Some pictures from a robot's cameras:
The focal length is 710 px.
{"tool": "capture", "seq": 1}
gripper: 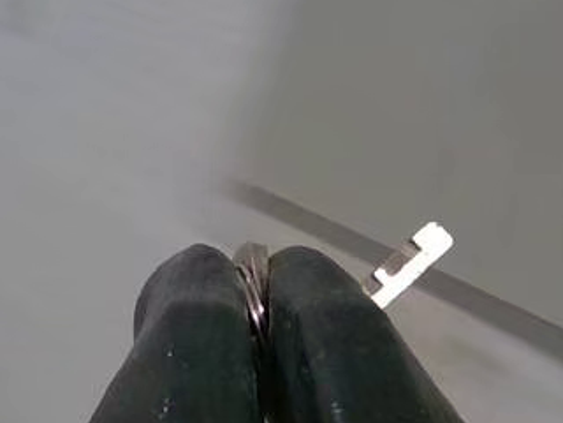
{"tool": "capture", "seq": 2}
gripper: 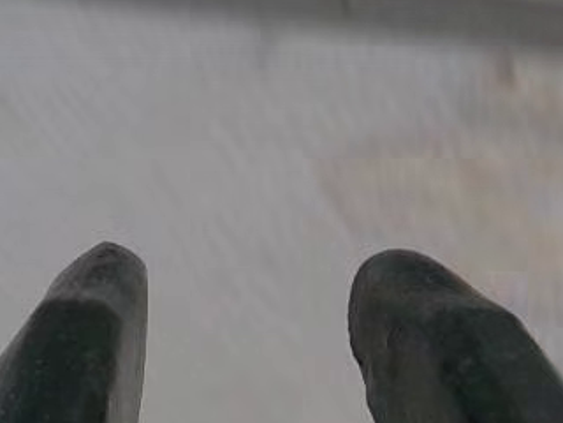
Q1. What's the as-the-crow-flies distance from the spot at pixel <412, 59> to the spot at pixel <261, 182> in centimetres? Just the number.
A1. 4.2

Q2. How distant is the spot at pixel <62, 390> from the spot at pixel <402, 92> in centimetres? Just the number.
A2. 10.7

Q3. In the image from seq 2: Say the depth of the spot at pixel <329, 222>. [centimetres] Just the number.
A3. 16.4

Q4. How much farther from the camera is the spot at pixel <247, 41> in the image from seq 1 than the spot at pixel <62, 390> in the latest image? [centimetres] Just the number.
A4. 16.9

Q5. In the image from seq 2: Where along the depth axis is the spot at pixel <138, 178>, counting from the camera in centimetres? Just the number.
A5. 17.1

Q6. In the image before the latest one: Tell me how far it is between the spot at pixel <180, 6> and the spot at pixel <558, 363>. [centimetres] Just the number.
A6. 16.3

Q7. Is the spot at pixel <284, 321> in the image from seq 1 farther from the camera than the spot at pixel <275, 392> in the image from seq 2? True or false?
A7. false

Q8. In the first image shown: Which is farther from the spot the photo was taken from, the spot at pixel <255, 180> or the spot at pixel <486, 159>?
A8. spot at pixel <255, 180>

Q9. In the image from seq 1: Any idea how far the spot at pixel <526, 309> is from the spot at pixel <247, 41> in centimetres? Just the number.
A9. 11.6

